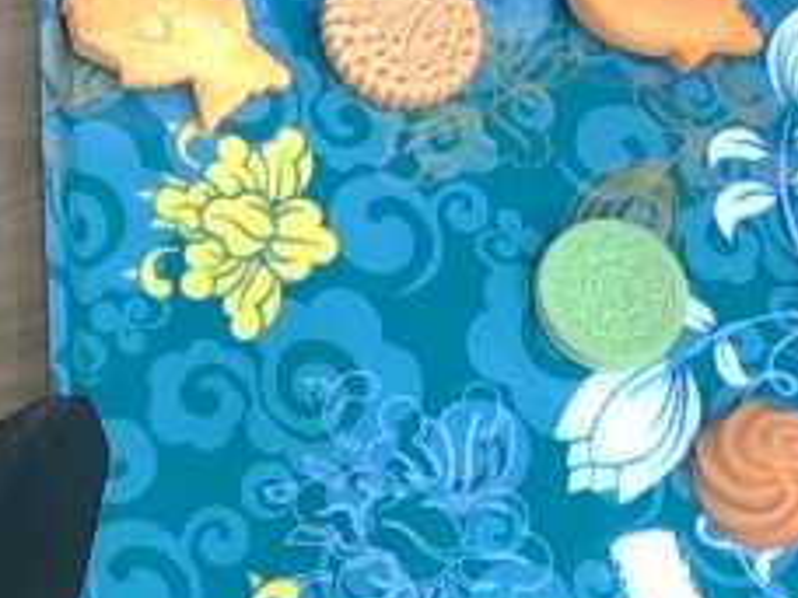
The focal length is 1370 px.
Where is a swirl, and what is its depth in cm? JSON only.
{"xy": [761, 459], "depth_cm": 37.3}
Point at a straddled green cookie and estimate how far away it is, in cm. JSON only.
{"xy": [607, 285], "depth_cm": 38.5}
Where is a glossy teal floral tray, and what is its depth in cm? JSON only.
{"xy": [379, 515], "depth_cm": 35.5}
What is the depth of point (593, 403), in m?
0.38
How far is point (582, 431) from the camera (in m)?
0.38
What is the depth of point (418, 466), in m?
0.36
